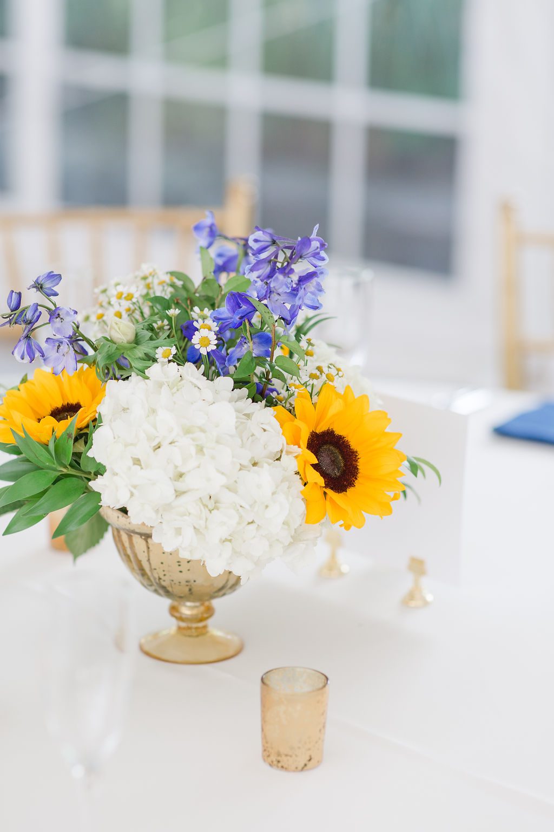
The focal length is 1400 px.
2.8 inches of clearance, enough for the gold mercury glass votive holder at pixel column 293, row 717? yes
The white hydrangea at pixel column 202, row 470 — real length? Around 6.8 inches long.
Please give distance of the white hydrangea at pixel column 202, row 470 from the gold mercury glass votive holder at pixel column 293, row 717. Estimated: 7.0 inches.
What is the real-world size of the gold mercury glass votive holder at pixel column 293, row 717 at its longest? Best guess, 2.7 inches.
